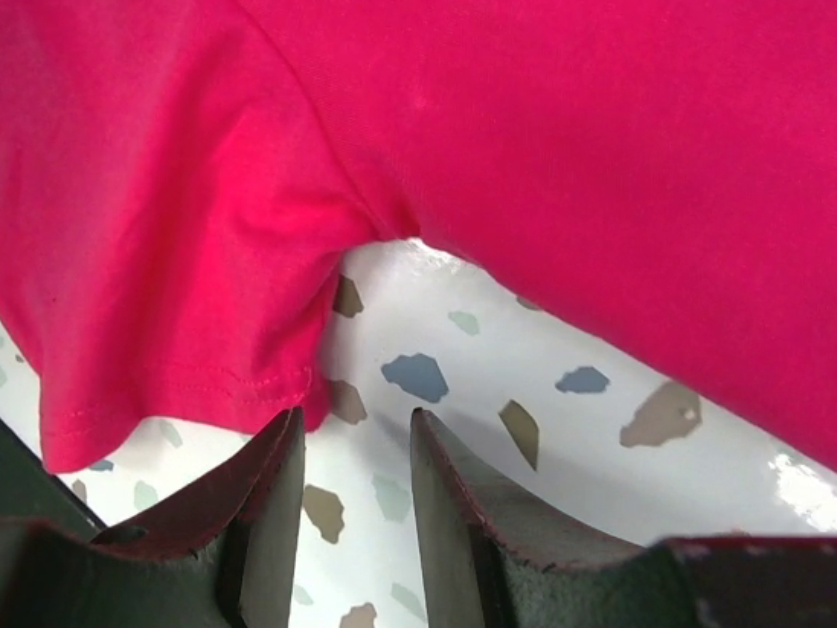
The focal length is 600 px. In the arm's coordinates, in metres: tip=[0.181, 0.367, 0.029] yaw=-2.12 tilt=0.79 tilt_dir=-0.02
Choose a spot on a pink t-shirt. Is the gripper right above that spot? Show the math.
Pink t-shirt: at (615, 140)
Spot straight below the gripper: (387, 404)
Error right in the picture ≈ 0.054 m
Error up in the picture ≈ 0.066 m
Picture right, in the arm's axes = (cos(yaw), sin(yaw)) = (cos(-2.12), sin(-2.12)) = (-0.522, -0.853)
Picture up, in the arm's axes = (-sin(yaw), cos(yaw)) = (0.853, -0.522)
Move = error right × picture right + error up × picture up = 0.054 × (-0.522, -0.853) + 0.066 × (0.853, -0.522) = (0.028, -0.081) m
Goal = tip + move = (0.181, 0.367) + (0.028, -0.081) = (0.209, 0.286) m
Length of the move = √(0.028² + (-0.081)²) = 0.086 m
Lined up (within 0.02 m)? 0.086 ≥ 0.02, so no
